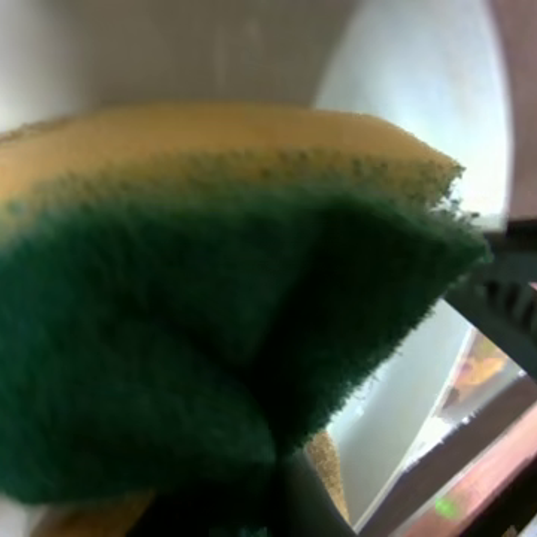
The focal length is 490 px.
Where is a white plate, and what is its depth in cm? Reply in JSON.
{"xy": [424, 90], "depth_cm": 11.2}
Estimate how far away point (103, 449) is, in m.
0.075
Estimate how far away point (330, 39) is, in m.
0.091
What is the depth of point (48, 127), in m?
0.069
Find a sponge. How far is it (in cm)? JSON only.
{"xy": [155, 299], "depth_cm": 7.1}
